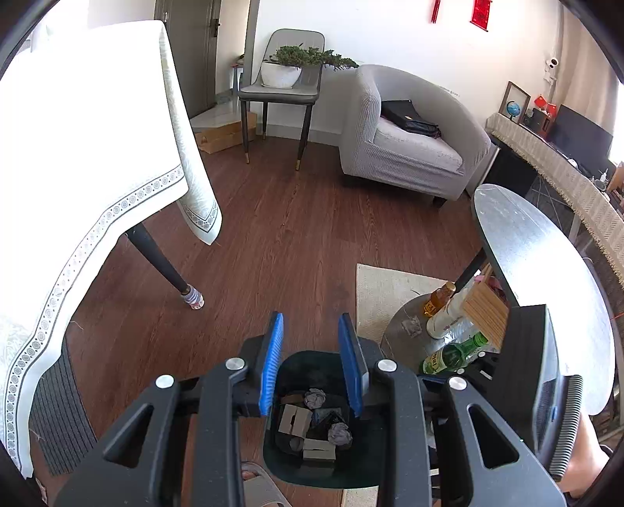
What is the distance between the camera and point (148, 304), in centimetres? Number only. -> 64
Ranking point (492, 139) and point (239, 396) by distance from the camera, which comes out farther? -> point (492, 139)
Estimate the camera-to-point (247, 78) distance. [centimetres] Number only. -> 125
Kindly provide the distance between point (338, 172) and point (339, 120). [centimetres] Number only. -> 46
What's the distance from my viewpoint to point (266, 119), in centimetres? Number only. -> 141
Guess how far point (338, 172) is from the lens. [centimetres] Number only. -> 132
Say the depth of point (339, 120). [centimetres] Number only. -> 142
